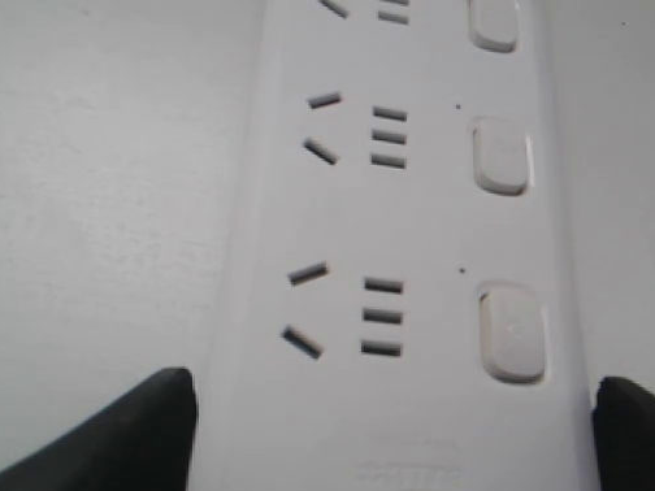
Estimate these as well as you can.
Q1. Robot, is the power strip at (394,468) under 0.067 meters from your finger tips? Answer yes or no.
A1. yes

